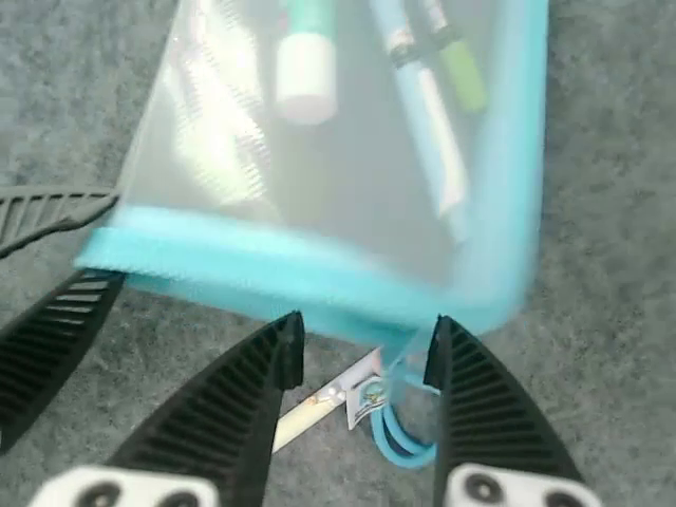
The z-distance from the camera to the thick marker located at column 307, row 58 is 208mm.
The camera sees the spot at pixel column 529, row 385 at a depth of 256mm.
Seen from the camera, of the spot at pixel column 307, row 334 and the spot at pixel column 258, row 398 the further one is the spot at pixel column 307, row 334.
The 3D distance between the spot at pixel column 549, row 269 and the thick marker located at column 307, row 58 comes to 157mm.
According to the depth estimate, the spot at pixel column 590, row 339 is 254mm from the camera.
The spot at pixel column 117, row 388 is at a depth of 239mm.
